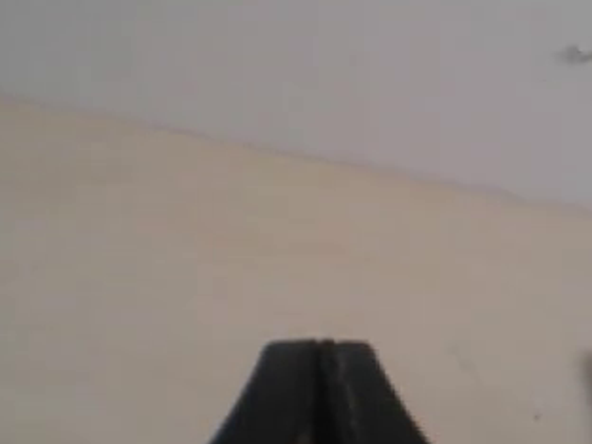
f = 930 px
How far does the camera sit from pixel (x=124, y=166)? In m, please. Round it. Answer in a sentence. The depth of pixel (x=124, y=166) is 0.65 metres.
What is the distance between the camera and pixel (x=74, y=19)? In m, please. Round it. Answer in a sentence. Seen from the camera, pixel (x=74, y=19) lies at a depth of 0.68 metres.
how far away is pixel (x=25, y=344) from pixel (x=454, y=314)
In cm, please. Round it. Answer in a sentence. Going straight from pixel (x=454, y=314) to pixel (x=25, y=344) covers 24 centimetres.
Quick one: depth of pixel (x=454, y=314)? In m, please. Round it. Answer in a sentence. The camera is separated from pixel (x=454, y=314) by 0.55 metres.
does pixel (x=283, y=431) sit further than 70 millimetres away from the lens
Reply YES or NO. YES.
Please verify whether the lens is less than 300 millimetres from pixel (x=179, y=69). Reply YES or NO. NO.
